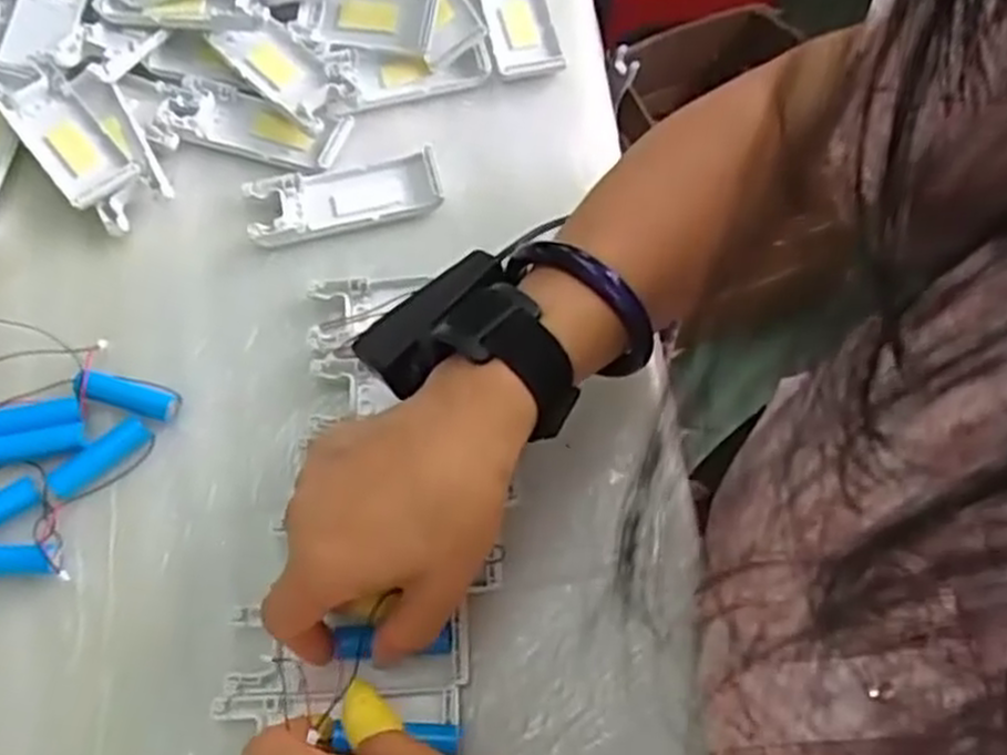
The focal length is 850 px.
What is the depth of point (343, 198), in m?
0.453
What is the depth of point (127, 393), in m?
0.418
